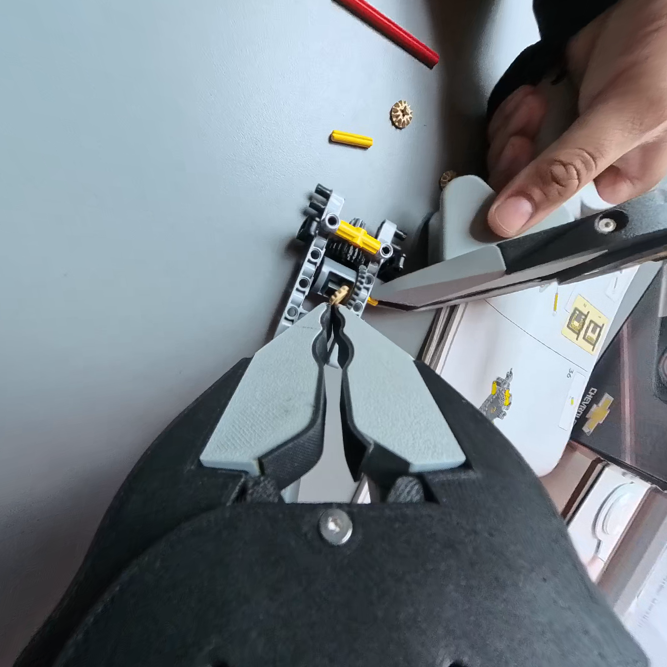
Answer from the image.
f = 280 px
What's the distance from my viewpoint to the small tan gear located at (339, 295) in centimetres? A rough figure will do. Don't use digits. fifteen centimetres
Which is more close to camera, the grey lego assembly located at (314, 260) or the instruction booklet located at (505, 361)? the grey lego assembly
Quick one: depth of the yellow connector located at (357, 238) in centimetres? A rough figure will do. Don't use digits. fourteen centimetres
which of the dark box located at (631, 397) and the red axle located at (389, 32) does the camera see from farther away the dark box
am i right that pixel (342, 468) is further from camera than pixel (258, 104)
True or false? true
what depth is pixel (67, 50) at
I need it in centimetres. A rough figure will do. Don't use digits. eleven centimetres
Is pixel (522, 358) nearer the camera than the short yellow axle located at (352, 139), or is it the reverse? the short yellow axle located at (352, 139)
